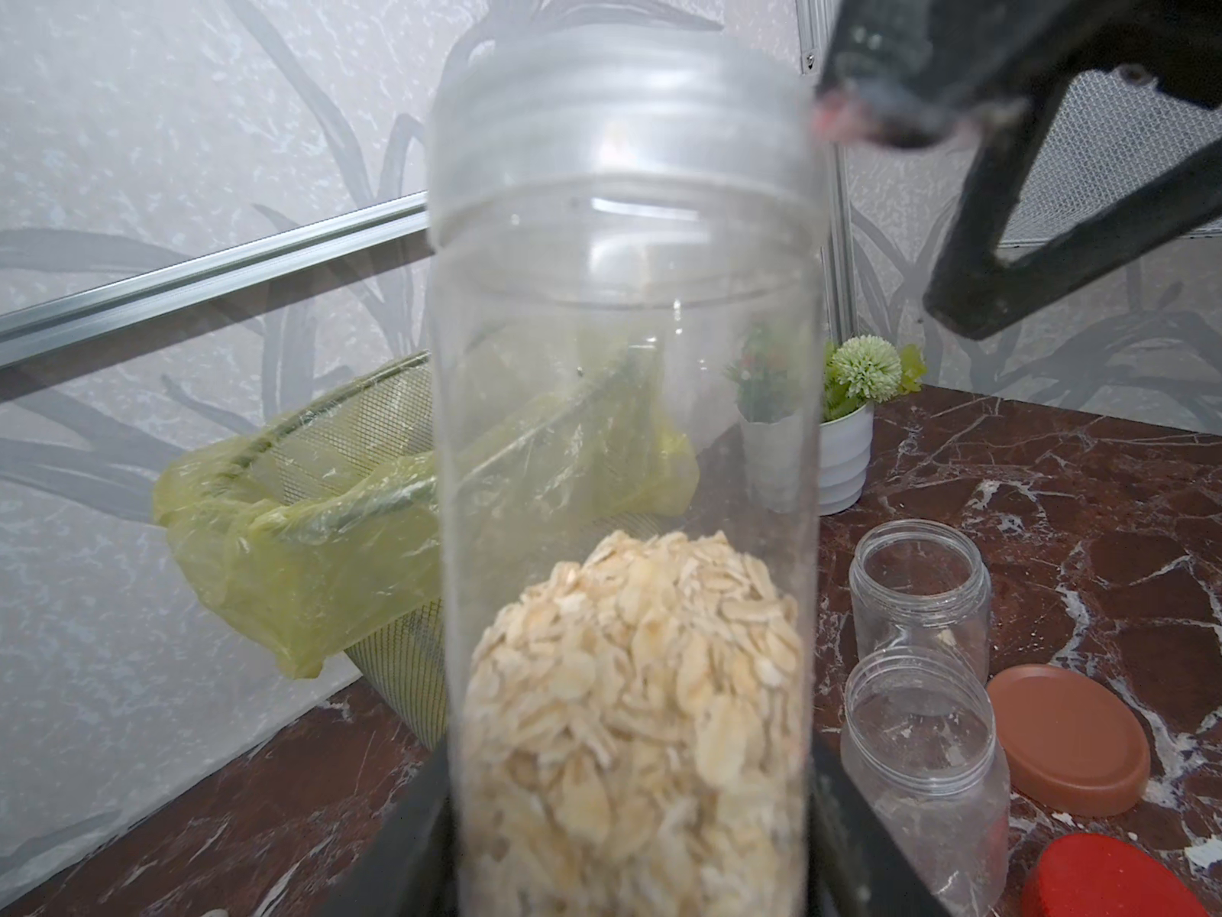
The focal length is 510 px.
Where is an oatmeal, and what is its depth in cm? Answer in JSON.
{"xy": [632, 698], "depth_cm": 5.5}
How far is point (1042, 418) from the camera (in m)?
0.602
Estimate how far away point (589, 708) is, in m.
0.055
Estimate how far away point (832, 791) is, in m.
0.075
